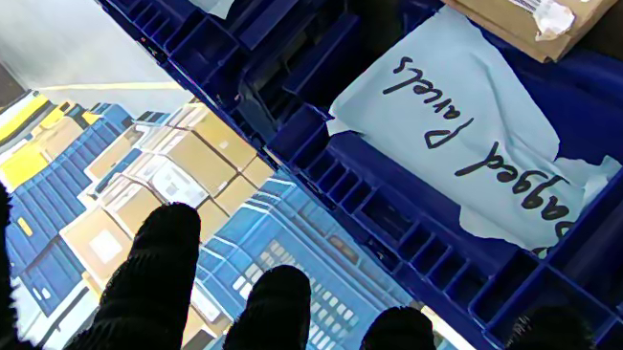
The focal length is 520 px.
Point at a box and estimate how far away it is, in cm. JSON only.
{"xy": [99, 241], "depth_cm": 60.1}
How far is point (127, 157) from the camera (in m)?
0.647
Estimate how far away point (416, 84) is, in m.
0.294
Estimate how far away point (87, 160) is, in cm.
65.8
